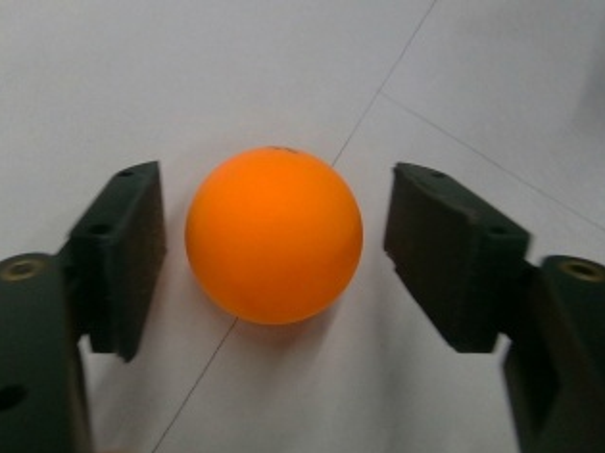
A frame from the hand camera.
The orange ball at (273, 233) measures 0.036 meters across.
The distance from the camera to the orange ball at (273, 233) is 0.078 meters.
